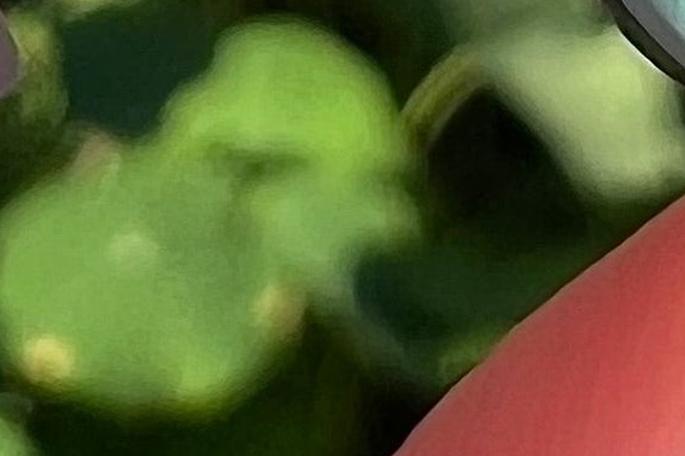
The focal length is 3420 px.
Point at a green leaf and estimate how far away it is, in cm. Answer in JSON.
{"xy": [290, 103], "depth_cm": 30.9}
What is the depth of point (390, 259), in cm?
31.0
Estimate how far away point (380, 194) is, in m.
0.312
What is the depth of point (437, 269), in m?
0.312
